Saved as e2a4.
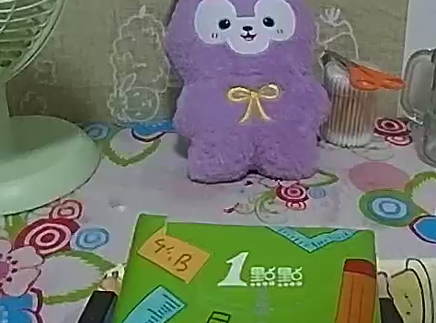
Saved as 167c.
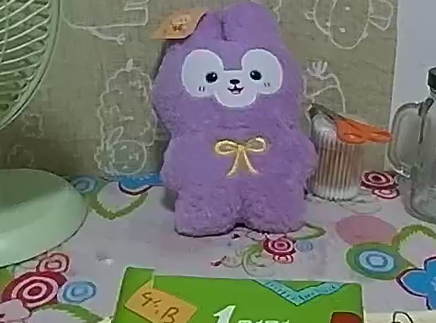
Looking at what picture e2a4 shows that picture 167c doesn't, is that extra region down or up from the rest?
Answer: down
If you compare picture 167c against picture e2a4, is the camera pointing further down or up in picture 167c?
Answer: up
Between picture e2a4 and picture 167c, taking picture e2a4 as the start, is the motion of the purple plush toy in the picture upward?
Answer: no
